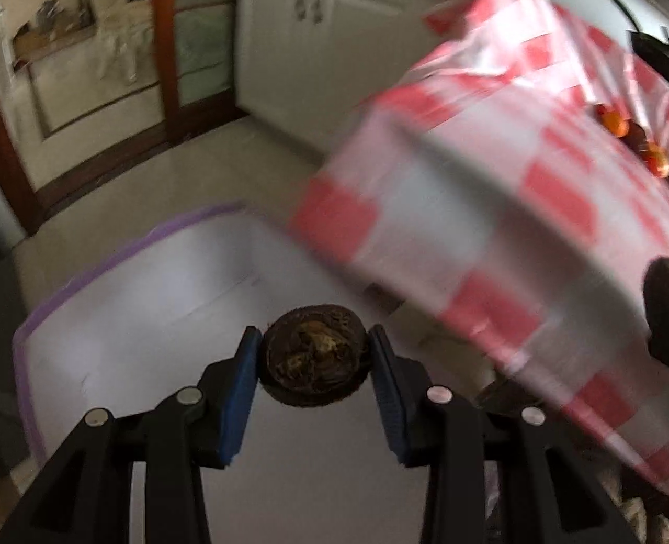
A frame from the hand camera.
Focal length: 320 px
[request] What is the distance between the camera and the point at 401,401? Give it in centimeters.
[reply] About 8.2 centimeters
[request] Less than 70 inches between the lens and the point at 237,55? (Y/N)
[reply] Y
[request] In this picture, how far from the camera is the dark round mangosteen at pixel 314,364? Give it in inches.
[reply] About 4.1 inches
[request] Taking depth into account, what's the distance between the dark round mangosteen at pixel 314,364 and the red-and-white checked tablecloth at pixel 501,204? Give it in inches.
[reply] About 4.8 inches
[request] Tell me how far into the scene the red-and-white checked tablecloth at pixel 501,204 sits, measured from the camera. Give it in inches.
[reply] About 5.8 inches
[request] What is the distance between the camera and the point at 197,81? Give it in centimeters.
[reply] About 114.8 centimeters
